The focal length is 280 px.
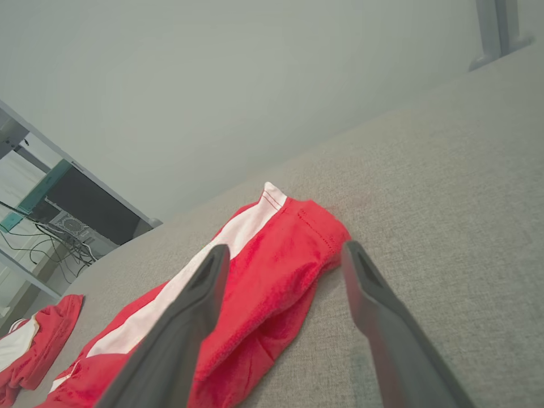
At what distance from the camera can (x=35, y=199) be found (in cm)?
114.9

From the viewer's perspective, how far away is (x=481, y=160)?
190 millimetres

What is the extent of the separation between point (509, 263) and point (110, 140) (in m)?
0.817

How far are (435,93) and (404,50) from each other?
296mm

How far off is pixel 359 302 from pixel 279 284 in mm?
93

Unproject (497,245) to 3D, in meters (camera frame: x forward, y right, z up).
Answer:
(0.144, 0.124, -0.023)

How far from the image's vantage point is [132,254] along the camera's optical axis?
462 mm

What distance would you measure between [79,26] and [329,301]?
0.689 metres

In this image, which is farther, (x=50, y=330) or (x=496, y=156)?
(x=50, y=330)

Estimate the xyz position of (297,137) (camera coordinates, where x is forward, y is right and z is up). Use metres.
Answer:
(0.663, 0.060, 0.153)

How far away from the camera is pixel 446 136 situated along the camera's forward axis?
0.228m

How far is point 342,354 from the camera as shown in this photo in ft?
0.491

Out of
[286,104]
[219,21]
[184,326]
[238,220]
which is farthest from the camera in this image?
[286,104]

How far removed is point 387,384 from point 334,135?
626 mm

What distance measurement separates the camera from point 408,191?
208mm

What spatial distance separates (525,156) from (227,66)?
53.7cm

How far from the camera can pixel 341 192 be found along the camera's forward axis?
0.251 meters

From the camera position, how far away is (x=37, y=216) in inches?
46.81

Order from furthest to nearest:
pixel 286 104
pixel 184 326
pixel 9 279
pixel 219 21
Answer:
pixel 9 279
pixel 286 104
pixel 219 21
pixel 184 326

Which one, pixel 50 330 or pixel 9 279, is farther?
pixel 9 279

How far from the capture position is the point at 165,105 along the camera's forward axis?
64.9 centimetres

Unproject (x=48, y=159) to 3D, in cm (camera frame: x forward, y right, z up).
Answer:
(159.8, -124.7, 24.7)

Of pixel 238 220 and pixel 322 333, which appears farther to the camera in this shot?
pixel 238 220
